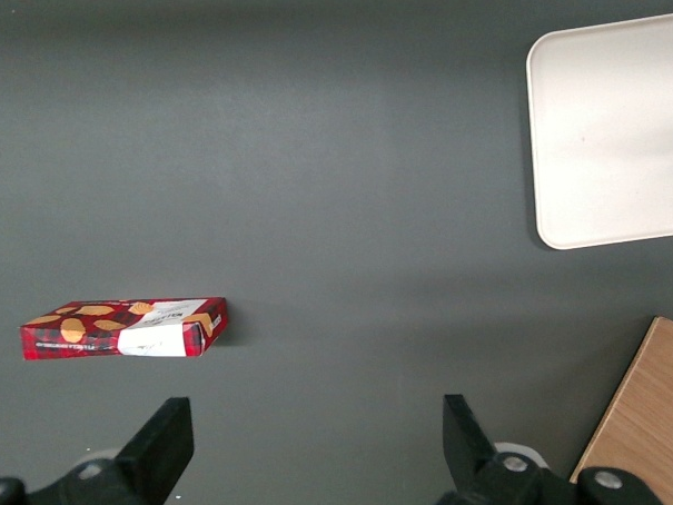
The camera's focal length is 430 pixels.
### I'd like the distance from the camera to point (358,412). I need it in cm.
59.4 centimetres

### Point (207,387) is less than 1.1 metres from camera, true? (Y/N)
Y

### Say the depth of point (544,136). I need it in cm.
53.6 centimetres

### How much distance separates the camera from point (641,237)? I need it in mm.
546 millimetres

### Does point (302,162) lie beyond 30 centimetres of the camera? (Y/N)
Y

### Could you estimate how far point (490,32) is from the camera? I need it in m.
0.526 metres

